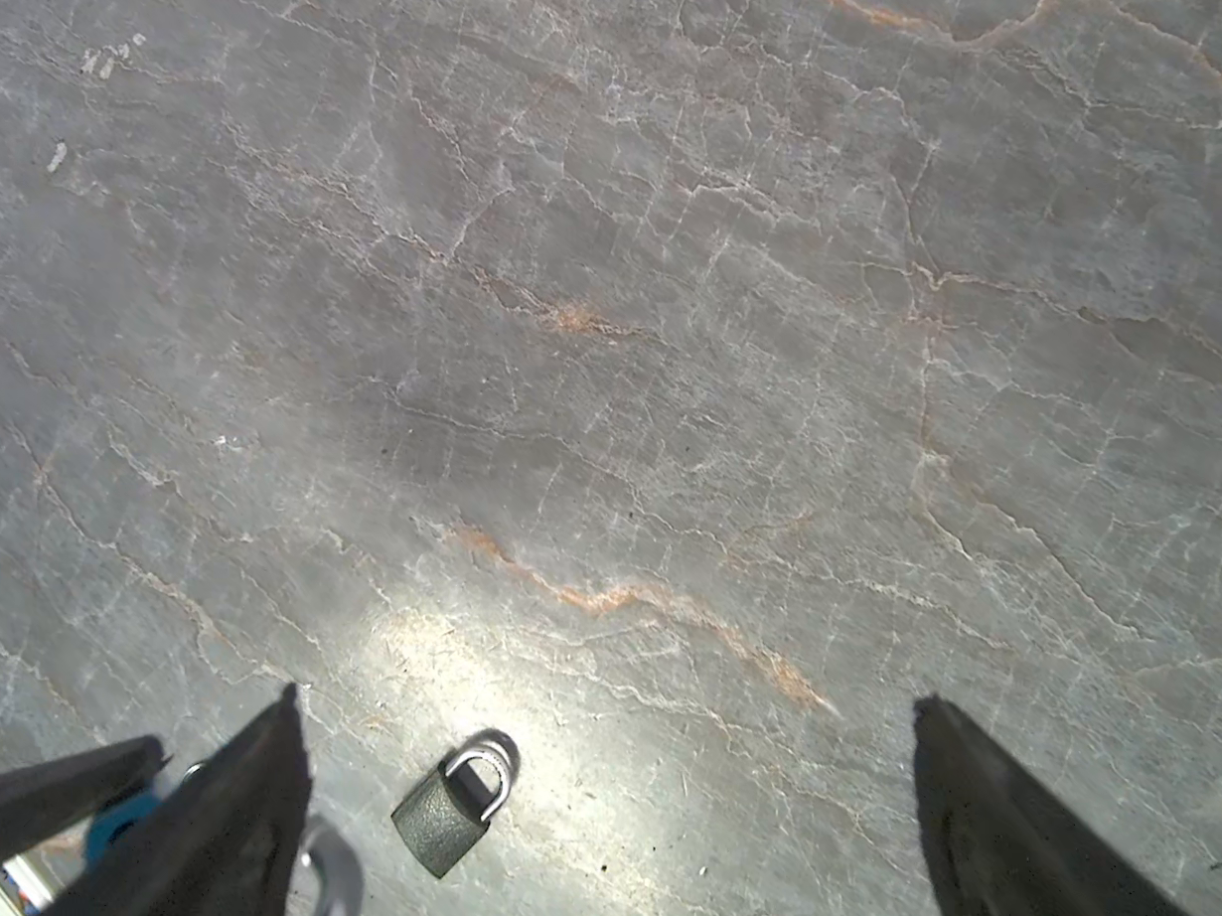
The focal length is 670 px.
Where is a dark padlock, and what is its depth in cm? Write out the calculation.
Pixel: (441, 822)
Opposite edges: (430, 771), (487, 829)
Apparent size = √((487 - 430)² + (829 - 771)²) = 81 px
Real size ≈ 3.2 cm
Distance from the camera = focal length × real size / apparent size = 670 × 3.2 / 81 = 26.5 cm
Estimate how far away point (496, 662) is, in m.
0.289
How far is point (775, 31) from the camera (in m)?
0.290
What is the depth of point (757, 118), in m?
0.288
